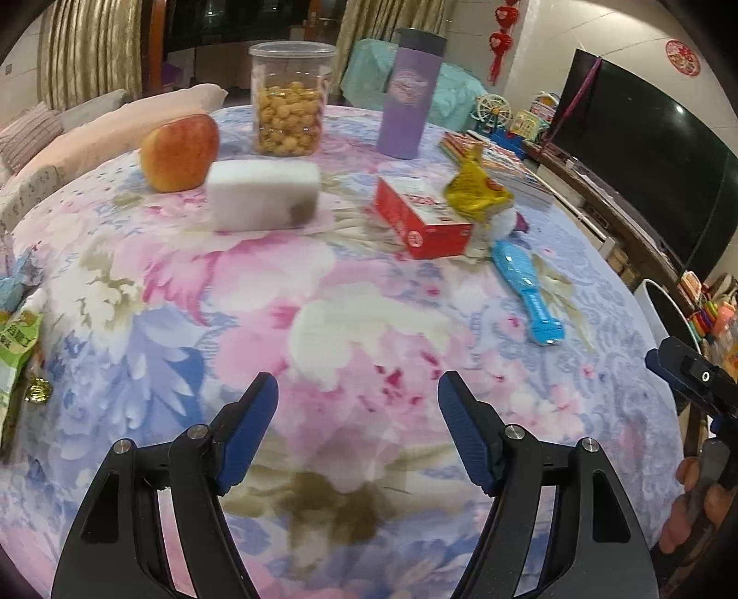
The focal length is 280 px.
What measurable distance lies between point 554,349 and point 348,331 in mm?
157

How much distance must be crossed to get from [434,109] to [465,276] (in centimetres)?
179.2

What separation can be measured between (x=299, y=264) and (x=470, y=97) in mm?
1992

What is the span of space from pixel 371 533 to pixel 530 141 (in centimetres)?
189.0

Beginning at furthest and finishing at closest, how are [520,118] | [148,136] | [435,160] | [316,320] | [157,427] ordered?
[520,118] > [435,160] > [148,136] > [316,320] > [157,427]

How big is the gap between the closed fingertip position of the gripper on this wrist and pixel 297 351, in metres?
0.036

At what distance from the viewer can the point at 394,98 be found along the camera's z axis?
0.300m

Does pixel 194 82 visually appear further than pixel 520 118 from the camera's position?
Yes

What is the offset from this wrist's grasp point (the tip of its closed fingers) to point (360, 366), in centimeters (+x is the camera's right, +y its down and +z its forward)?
(0.3, -0.1, 1.8)

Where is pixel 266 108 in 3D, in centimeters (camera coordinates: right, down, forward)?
(-10.3, -22.6, 26.4)

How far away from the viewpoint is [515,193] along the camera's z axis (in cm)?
34.5

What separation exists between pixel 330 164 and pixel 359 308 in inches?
8.51

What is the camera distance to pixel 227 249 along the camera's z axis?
184 millimetres

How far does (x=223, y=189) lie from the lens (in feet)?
0.532

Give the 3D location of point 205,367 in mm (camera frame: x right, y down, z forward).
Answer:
(-78, 34, 132)

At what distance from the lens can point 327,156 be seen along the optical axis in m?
0.321

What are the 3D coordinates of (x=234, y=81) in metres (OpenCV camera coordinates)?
(-1.467, -2.681, 2.440)

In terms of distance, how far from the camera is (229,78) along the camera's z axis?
7.825ft

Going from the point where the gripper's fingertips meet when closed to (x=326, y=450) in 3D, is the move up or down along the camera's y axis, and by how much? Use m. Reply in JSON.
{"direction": "down", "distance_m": 0.033}

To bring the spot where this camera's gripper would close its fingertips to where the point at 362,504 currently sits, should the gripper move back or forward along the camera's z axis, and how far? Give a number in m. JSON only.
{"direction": "back", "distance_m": 0.028}

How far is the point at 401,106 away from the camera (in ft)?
0.997

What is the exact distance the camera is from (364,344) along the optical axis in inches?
6.20

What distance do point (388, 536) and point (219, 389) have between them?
0.107 meters

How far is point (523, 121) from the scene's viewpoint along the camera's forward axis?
4.218ft

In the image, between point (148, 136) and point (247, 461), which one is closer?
point (247, 461)

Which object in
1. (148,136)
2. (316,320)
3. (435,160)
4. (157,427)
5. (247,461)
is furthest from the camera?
(435,160)

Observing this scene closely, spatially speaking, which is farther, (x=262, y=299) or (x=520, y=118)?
(x=520, y=118)
